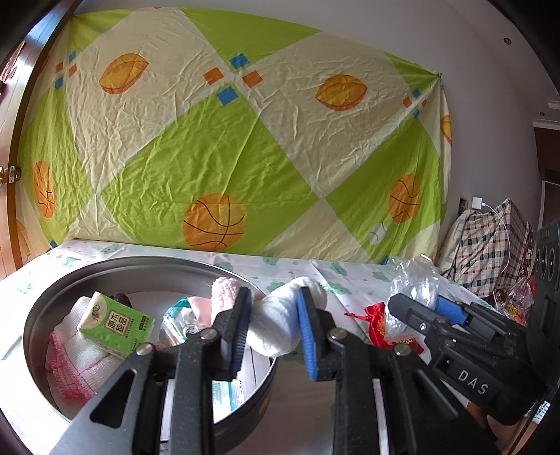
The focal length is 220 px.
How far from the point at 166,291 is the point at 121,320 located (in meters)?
0.149

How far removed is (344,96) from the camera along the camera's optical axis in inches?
17.04

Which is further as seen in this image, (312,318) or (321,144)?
(321,144)

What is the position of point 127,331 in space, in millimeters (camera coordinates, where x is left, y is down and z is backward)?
(131, 83, -145)

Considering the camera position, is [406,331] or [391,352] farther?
[406,331]

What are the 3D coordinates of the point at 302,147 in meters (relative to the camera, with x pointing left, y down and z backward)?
(-0.066, -0.209, -0.455)

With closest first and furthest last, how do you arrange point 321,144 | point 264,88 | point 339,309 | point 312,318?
point 312,318
point 339,309
point 264,88
point 321,144

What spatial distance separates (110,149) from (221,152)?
279 millimetres

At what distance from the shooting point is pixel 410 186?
55.1 cm

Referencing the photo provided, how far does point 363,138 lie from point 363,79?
18.2 cm

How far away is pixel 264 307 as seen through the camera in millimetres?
117

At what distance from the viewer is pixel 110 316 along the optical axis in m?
0.144

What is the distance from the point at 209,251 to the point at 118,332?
372mm

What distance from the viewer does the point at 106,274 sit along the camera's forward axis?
228 mm

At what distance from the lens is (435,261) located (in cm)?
65.2

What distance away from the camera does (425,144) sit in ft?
1.706

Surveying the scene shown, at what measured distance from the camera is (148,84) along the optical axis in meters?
0.333
